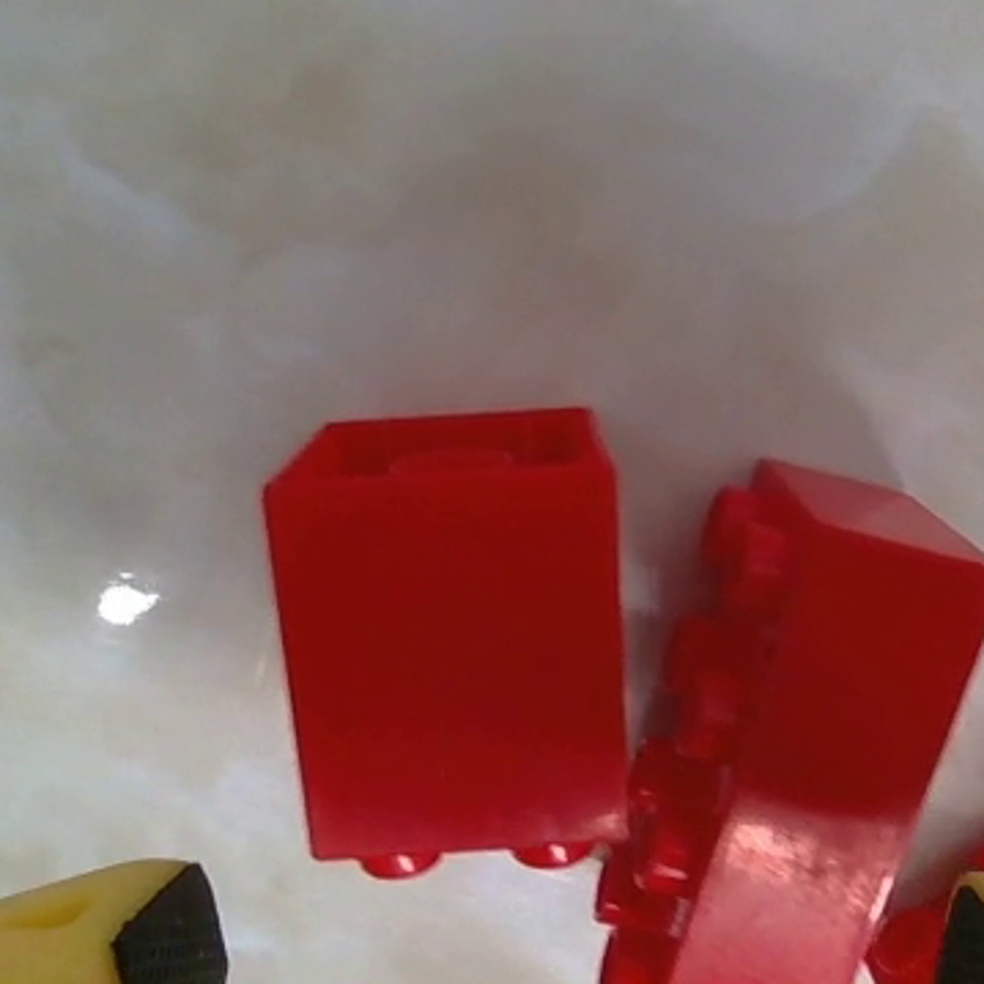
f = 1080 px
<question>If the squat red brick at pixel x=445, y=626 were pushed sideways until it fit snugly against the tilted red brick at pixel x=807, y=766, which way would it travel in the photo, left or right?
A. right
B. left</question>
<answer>A. right</answer>
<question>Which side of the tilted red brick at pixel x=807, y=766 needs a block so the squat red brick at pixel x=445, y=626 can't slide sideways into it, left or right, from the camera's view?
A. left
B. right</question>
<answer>A. left</answer>
